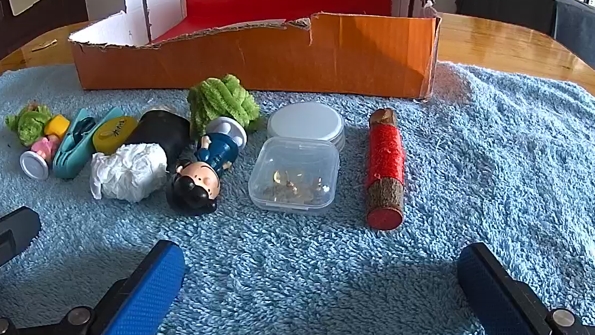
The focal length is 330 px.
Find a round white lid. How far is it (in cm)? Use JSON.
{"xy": [305, 127], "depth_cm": 16.0}
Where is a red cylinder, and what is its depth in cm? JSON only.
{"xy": [383, 169], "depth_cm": 13.1}
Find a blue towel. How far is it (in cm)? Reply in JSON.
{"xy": [538, 185], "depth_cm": 13.9}
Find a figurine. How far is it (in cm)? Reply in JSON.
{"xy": [201, 174], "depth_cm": 12.3}
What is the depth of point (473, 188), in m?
0.140
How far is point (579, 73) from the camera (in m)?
0.300
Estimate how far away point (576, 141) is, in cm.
17.1
